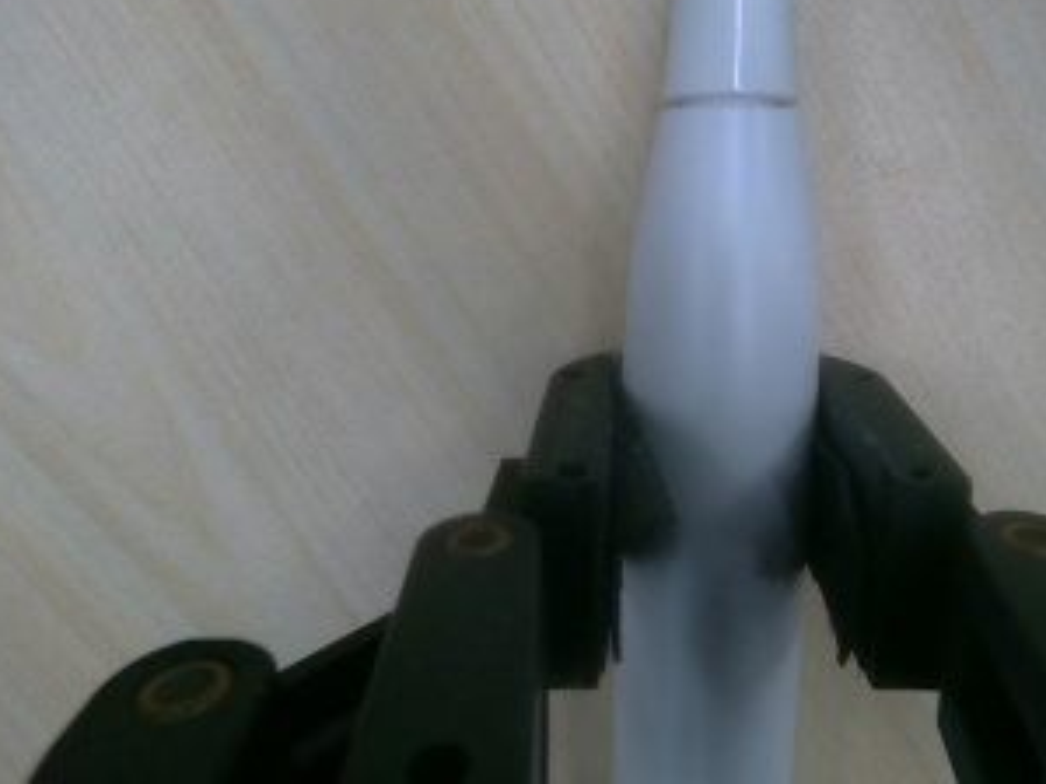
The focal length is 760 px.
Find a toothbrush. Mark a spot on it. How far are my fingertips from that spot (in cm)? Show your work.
Where the fingertips would meet: at (699, 407), depth ≈ 11.2 cm
Toothbrush: at (725, 288), depth ≈ 7.5 cm
Ahead = object depth - fingertip depth = 7.5 - 11.2 = -3.7 cm
Right of the fingertips ≈ 0.0 cm
Down from the fingertips ≈ -1.4 cm
Distance = sqrt(ahead^2 + right^2 + down^2) = sqrt((-3.7)^2 + 0.0^2 + (-1.4)^2) = 4.0 cm
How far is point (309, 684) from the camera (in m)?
0.062
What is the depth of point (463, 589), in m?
0.061
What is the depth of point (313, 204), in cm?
10.7
